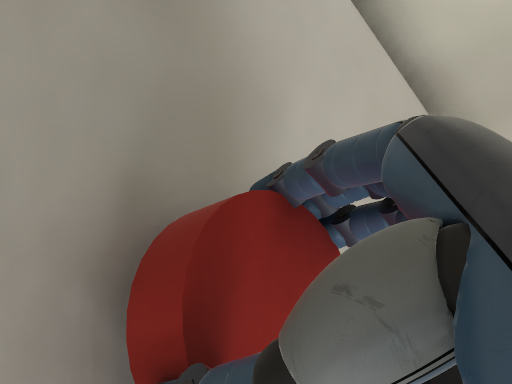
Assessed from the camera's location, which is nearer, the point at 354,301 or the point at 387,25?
the point at 354,301

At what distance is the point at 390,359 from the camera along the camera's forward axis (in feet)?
0.254

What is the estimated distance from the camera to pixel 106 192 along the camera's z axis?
0.610ft

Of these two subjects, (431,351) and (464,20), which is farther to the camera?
(464,20)

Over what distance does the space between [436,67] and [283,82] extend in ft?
0.722

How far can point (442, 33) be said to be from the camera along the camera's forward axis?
0.426 m

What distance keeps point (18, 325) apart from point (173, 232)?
0.184ft

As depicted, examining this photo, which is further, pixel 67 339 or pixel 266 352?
pixel 67 339

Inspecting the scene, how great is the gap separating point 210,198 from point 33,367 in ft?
0.331

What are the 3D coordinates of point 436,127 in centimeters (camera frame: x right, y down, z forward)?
(3.9, -1.4, 10.5)

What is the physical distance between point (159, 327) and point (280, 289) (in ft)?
0.133

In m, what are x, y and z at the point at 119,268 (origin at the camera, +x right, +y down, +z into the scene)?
(-0.051, 0.028, 0.179)

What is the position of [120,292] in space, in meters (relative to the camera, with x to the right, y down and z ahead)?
(-0.049, 0.037, 0.177)

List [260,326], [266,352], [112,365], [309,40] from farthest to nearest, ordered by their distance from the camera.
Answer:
[309,40]
[112,365]
[260,326]
[266,352]

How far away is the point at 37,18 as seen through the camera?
0.190 meters

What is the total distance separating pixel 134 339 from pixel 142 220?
6.5 cm

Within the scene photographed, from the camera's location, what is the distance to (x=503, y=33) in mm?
408

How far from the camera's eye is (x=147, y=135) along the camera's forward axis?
0.209 m

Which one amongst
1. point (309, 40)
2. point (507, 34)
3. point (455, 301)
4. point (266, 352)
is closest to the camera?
point (455, 301)

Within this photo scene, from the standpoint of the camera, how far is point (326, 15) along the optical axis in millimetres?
362

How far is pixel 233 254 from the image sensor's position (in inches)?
5.59

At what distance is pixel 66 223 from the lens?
0.171 m

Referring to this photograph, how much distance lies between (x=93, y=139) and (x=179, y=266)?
0.270 ft
